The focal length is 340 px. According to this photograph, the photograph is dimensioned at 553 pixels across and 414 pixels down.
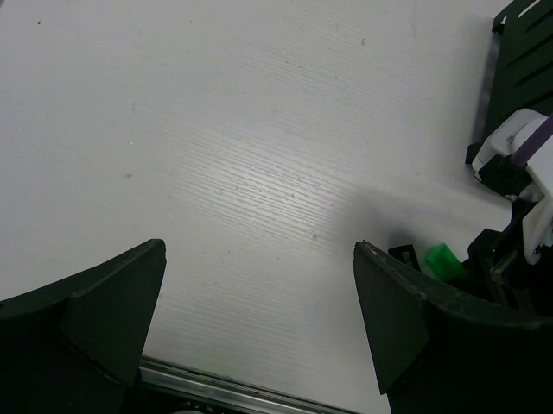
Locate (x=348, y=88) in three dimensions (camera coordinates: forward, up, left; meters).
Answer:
(0.337, 0.122, -0.078)

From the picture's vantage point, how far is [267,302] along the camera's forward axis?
28.9cm

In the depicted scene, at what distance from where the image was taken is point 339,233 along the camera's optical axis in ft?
1.02

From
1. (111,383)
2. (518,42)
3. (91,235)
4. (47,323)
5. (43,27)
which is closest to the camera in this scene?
(47,323)

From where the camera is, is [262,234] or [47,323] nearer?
[47,323]

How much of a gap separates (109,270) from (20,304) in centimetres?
2.9

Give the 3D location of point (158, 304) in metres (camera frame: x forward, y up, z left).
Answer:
(0.275, -0.076, 0.091)

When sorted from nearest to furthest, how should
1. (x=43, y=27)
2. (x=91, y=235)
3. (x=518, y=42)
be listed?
1. (x=91, y=235)
2. (x=43, y=27)
3. (x=518, y=42)

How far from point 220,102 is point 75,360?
267 millimetres

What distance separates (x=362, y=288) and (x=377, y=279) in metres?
0.02

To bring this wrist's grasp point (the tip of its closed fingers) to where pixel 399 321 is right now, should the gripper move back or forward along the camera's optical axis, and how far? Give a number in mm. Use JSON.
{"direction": "back", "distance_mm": 53}

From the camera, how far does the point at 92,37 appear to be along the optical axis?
30.3 cm

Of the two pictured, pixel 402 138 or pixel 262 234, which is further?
pixel 402 138

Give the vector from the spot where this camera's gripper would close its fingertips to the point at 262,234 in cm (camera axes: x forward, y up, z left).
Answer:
(14.9, -0.4, 0.1)

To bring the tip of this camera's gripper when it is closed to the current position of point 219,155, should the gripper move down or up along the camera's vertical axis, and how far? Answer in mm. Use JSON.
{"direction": "up", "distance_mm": 66}

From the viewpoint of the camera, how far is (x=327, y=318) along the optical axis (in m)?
0.29

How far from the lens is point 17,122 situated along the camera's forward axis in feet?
0.92

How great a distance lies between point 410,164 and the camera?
0.33 meters

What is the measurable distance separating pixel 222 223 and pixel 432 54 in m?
0.29

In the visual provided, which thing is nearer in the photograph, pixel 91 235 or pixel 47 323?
pixel 47 323

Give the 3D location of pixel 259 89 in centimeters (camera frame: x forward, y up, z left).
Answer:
(32.1, 11.5, 1.0)

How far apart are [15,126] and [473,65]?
45.3 centimetres

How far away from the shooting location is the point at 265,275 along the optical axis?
0.961ft

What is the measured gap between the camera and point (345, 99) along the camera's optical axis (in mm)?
334

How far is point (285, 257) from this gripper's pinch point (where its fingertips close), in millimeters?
152

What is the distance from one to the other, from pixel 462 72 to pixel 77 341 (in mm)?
421

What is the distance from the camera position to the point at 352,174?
322 mm
